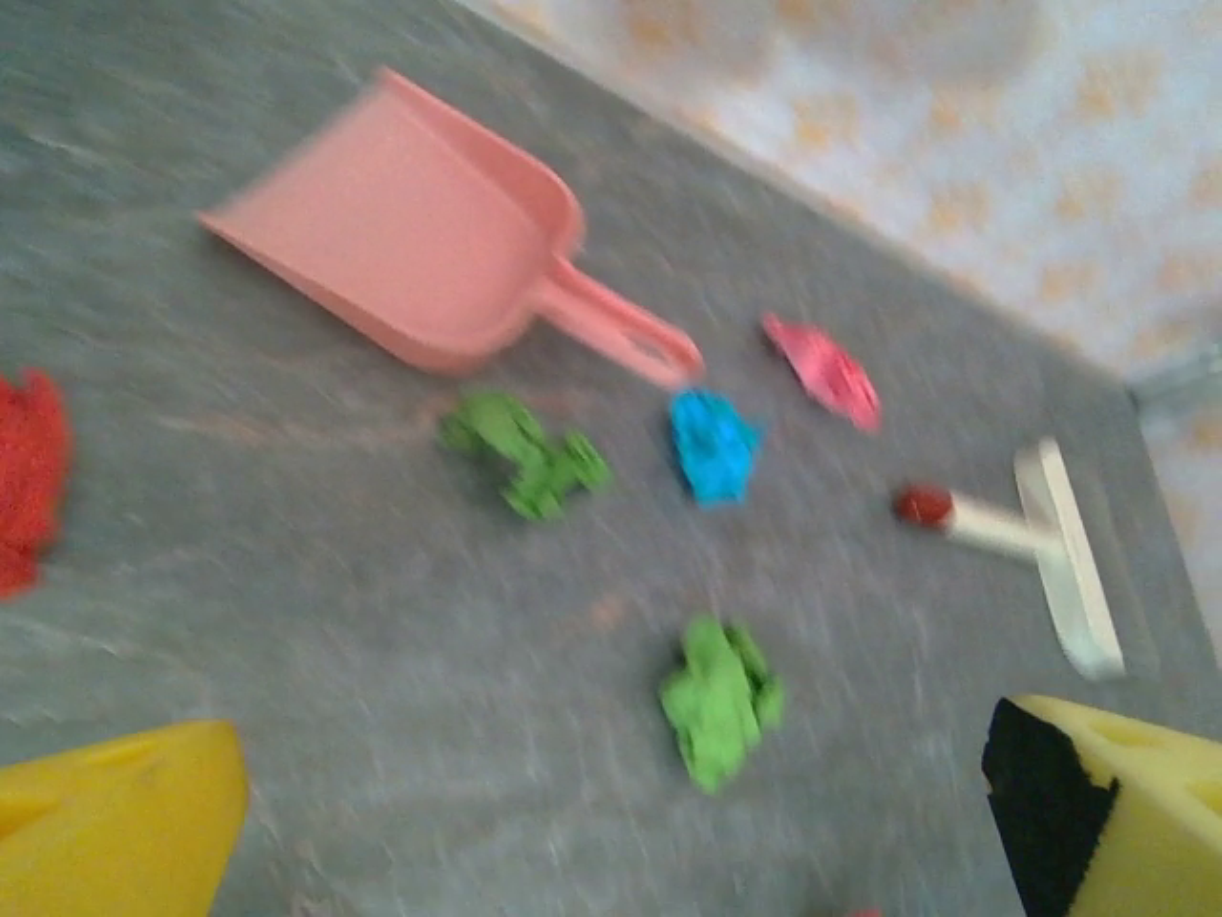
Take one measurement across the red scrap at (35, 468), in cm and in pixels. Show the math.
True size ≈ 6.5 cm
Edges: (35, 371), (35, 581)
Size in pixels = 581 − 371 = 210 px
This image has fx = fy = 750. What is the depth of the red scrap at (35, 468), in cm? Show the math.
Depth = focal length × true size ÷ size in pixels = 750 × 6.5 ÷ 210 = 23.2 cm
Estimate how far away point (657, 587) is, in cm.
34.4
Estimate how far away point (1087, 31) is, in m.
0.47
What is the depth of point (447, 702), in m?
0.28
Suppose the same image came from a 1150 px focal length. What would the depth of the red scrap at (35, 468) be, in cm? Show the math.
Depth = focal length × true size ÷ size in pixels = 1150 × 6.5 ÷ 210 = 35.6 cm
